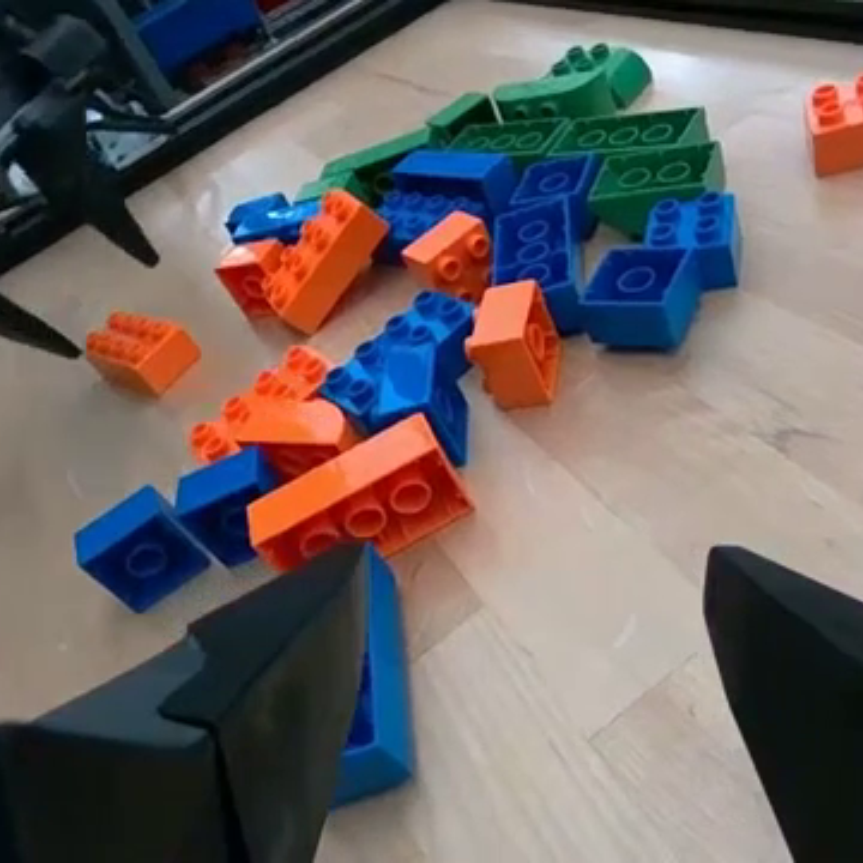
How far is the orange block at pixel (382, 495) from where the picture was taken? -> It's about 0.242m away.
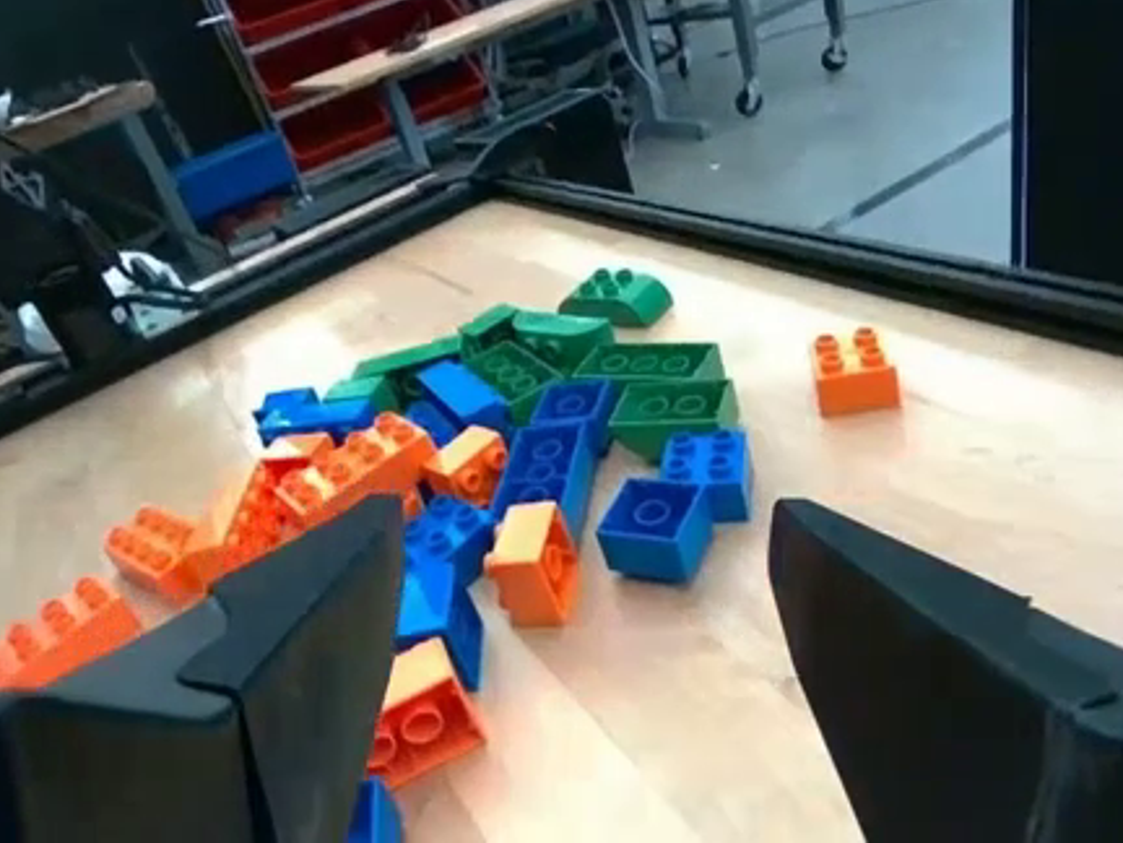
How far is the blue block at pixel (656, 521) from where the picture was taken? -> It's about 0.301m away.
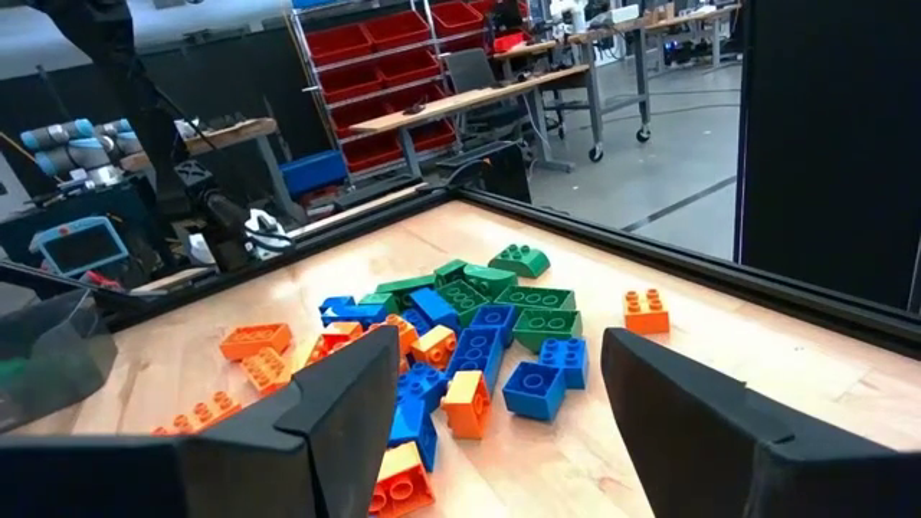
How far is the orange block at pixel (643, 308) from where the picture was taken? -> It's about 0.365m away.
